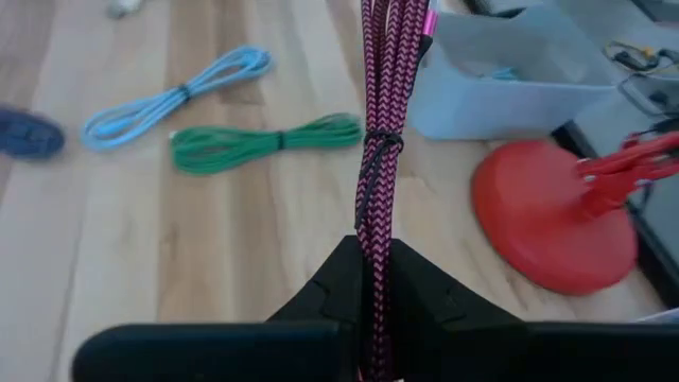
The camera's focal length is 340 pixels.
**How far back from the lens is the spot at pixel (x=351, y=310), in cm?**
I'd say 6.3cm.

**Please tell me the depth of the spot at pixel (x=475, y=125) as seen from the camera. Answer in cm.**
It's 33.0cm away.

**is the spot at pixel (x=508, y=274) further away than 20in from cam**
Nope.

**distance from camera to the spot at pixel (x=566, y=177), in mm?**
It's about 318mm away.

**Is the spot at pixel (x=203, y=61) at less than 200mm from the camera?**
Nope.

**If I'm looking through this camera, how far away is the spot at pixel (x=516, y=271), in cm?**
It's about 28.2cm away.

